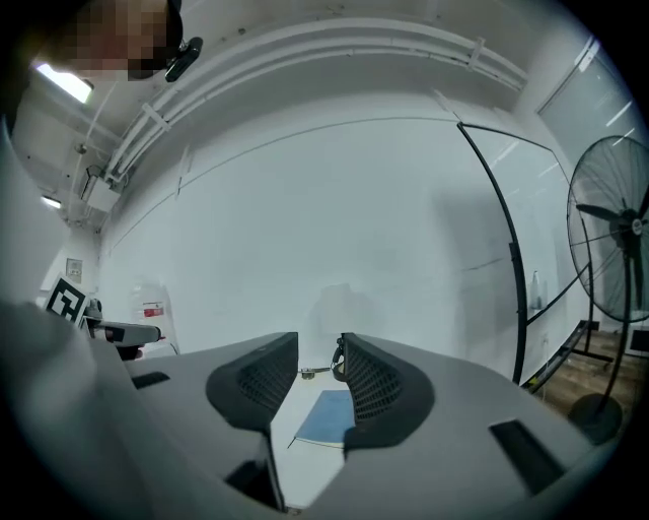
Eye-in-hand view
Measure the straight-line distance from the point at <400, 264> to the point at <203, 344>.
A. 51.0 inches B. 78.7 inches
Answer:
A.
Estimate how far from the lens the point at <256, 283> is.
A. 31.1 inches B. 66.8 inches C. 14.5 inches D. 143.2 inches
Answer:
A.
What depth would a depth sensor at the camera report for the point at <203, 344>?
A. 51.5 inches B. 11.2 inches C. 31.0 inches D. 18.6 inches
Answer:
C.
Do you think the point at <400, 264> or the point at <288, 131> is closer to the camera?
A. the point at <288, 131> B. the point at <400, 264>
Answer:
B.
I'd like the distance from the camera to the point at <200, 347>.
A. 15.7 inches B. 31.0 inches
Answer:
B.
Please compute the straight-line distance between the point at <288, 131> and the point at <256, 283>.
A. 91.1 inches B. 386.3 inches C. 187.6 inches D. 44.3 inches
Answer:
D.
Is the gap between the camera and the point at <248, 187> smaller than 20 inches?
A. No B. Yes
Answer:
A.
